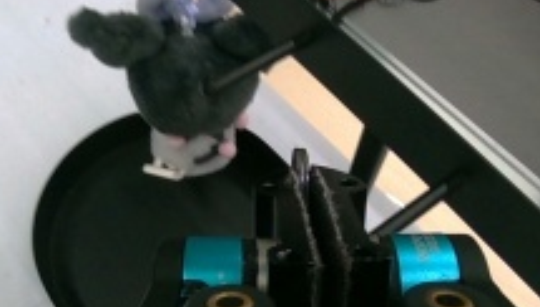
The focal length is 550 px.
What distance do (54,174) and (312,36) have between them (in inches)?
8.20

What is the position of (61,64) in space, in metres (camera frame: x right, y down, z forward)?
(-0.153, -0.065, 0.400)

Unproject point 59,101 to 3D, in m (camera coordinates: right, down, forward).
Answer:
(-0.149, -0.036, 0.383)

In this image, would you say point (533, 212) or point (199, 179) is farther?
point (199, 179)

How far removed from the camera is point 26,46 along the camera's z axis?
0.41m

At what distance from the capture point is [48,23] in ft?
1.37

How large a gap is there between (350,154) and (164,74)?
17.3 cm

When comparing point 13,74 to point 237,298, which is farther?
point 13,74

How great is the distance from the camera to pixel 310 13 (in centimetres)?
17.7

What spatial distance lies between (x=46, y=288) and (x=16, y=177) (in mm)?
94

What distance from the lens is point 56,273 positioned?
1.028 feet

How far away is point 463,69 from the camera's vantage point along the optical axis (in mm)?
1286

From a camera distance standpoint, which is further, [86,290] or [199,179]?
[199,179]

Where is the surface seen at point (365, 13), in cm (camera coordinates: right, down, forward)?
(22.8, -33.4, 135.7)

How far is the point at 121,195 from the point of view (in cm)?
34.7

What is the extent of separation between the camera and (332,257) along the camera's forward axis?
8.5 centimetres

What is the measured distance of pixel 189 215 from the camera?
1.125 feet

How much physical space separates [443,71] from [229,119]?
110.6cm

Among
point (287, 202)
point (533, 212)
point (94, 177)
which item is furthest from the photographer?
point (94, 177)

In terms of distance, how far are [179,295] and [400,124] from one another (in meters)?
0.11

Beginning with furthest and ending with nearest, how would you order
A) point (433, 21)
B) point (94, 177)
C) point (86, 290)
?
point (433, 21) → point (94, 177) → point (86, 290)

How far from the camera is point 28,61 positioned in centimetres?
39.9

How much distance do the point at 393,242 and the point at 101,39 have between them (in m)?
0.18
